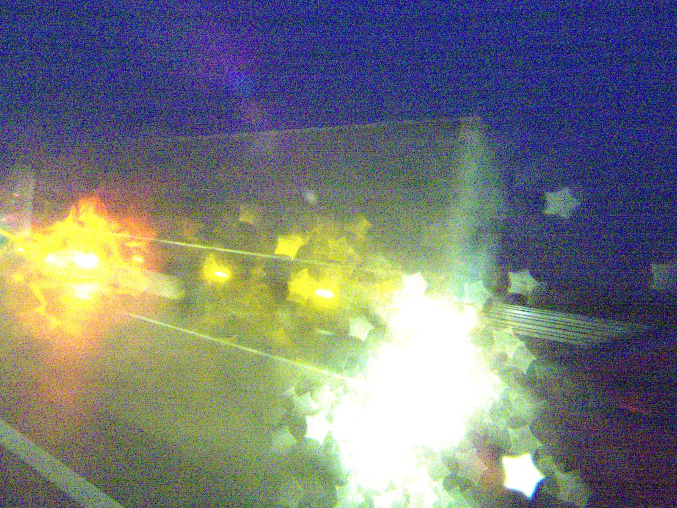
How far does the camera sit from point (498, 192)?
6175 mm

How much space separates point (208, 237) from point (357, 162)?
3835mm

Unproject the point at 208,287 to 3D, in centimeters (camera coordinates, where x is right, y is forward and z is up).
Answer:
(-284, 910, -70)

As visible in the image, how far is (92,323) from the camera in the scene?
22.8 feet

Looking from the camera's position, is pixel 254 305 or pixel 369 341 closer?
pixel 369 341

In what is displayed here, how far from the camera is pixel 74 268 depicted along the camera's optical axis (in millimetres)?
12222

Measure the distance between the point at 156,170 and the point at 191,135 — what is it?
144 centimetres

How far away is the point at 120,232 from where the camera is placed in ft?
35.7

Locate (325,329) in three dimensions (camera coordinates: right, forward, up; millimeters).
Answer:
(-246, 7613, -1333)

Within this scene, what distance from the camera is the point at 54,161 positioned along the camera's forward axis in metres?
13.4

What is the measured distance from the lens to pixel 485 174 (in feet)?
20.7

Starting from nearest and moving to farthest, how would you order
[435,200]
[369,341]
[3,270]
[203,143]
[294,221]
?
1. [435,200]
2. [369,341]
3. [294,221]
4. [203,143]
5. [3,270]

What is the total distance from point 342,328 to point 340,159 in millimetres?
2944

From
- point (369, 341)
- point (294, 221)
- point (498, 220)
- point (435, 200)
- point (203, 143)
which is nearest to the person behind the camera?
point (498, 220)

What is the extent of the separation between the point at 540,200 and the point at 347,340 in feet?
15.0

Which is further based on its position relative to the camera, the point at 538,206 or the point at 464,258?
the point at 538,206

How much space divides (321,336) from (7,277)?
9.36 meters

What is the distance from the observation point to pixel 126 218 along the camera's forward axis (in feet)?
35.5

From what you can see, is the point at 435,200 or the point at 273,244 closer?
the point at 435,200

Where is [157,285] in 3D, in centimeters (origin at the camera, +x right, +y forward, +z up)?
(-434, 995, -72)

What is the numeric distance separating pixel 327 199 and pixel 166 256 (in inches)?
181

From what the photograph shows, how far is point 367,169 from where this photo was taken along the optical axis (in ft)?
24.2

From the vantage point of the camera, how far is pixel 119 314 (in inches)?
320
